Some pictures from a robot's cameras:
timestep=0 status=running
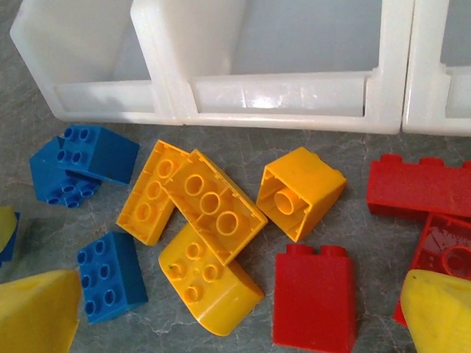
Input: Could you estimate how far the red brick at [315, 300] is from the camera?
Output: 13.6 cm
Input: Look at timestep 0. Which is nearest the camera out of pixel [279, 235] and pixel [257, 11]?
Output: pixel [279, 235]
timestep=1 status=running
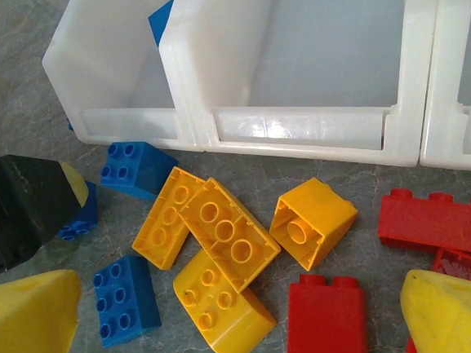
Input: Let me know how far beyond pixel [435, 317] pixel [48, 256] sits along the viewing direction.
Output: 19.8 cm
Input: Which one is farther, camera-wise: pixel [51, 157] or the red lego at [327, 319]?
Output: pixel [51, 157]
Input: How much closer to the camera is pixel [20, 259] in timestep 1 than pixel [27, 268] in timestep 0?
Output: 7.6 cm
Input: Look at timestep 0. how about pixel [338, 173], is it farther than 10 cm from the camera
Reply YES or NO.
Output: YES
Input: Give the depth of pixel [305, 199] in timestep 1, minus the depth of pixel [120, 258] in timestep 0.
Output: -3.6 cm
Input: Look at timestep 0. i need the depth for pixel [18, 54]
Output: 36.0 cm
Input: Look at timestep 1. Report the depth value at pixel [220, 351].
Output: 17.2 cm
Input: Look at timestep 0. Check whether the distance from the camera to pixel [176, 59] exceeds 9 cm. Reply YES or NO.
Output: YES
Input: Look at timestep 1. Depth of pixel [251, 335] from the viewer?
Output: 17.3 cm
